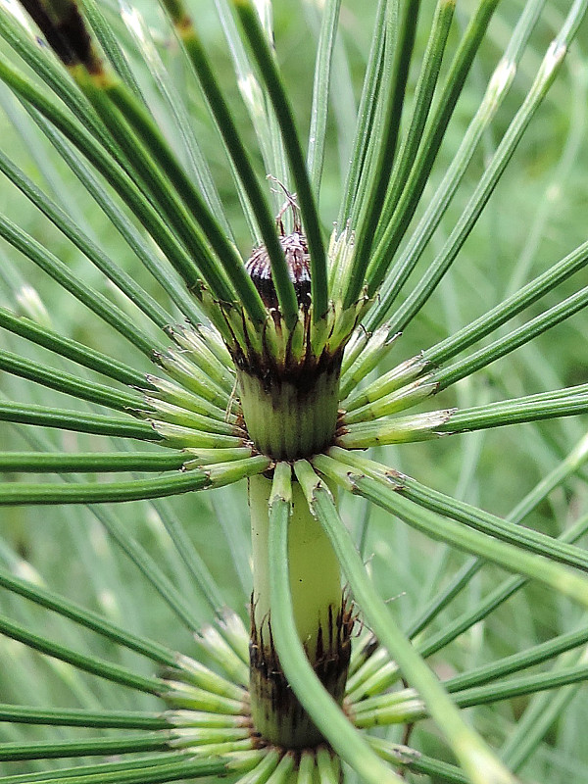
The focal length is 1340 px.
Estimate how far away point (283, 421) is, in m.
0.149
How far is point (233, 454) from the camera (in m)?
0.151
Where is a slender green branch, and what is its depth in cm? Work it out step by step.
Location: (243, 170)
Endpoints: (184, 17), (296, 317)
Span in the image = √((296 − 184)² + (317 − 17)²) = 320 px
True span ≈ 2.9 cm
Distance = focal length × true span ÷ span in the image = 1340 × 2.9 ÷ 320 = 12.1 cm
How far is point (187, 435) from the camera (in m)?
0.151
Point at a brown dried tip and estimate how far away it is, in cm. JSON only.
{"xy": [294, 269], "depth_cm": 14.5}
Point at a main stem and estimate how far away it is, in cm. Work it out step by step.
Location: (312, 555)
Endpoints: (291, 367), (297, 746)
Span in the image = √((297 − 291)² + (746 − 367)²) = 379 px
True span ≈ 4.5 cm
Distance = focal length × true span ÷ span in the image = 1340 × 4.5 ÷ 379 = 15.9 cm
